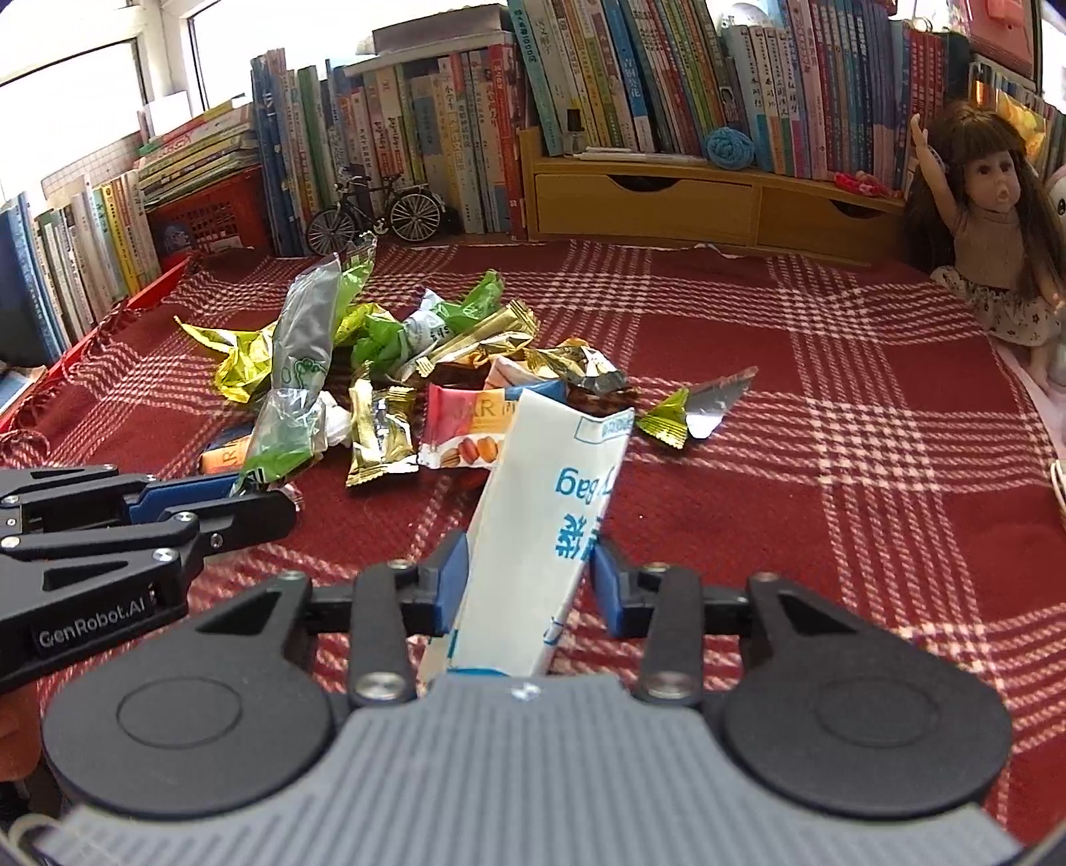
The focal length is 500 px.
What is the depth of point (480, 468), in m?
0.236
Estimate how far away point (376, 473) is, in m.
0.254
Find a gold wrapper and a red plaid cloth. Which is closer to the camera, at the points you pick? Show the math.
Gold wrapper: pixel (383, 449), depth ≈ 26.4 cm
Red plaid cloth: pixel (879, 467), depth ≈ 23.5 cm
Depths: 23.5 < 26.4
Answer: red plaid cloth
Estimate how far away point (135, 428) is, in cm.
32.4
